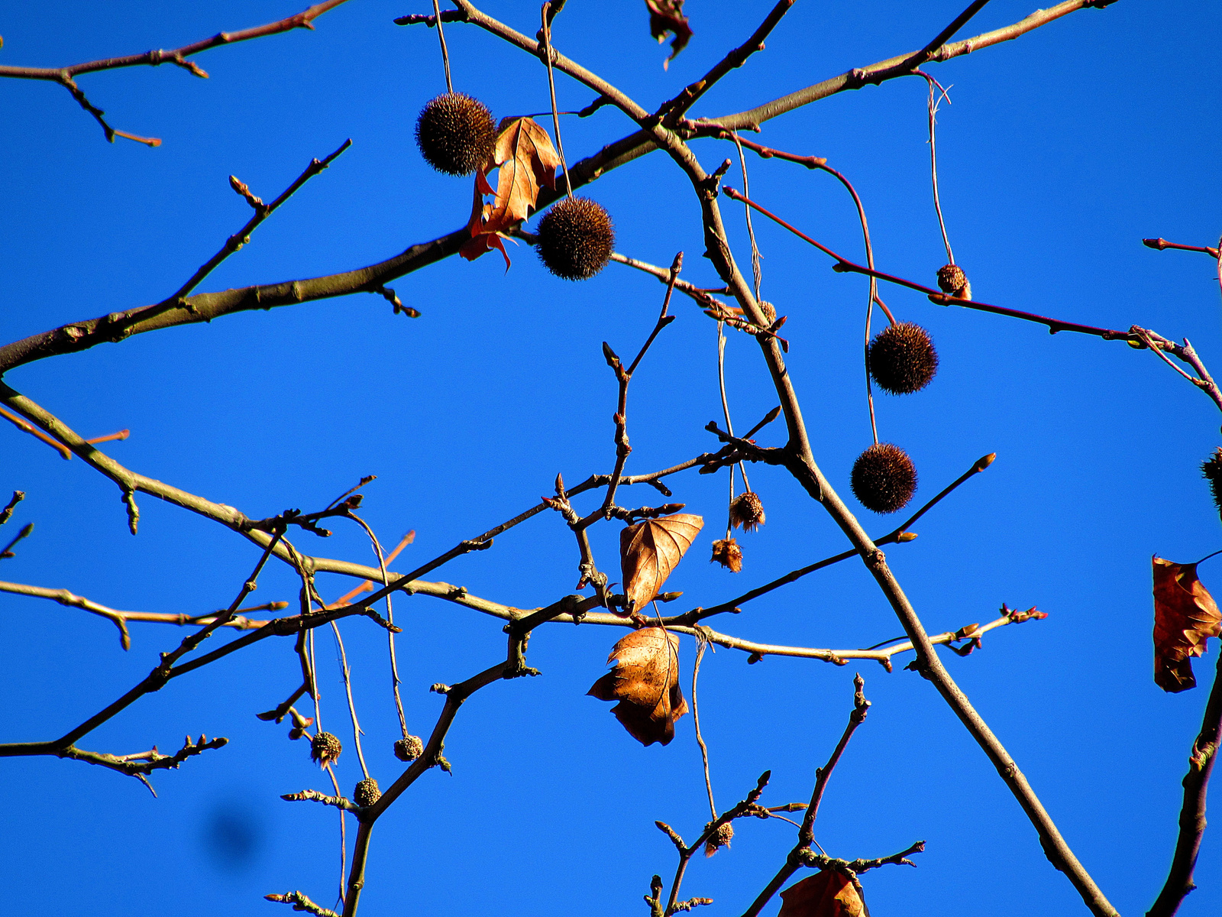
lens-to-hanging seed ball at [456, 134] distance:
44.6 cm
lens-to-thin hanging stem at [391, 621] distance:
40.6 cm
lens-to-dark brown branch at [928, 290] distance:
34.8 cm
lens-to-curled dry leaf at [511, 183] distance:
38.0 cm
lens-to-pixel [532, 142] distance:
38.6 cm
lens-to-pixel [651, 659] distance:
34.5 cm
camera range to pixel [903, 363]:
46.6 cm
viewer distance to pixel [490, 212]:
37.7 cm
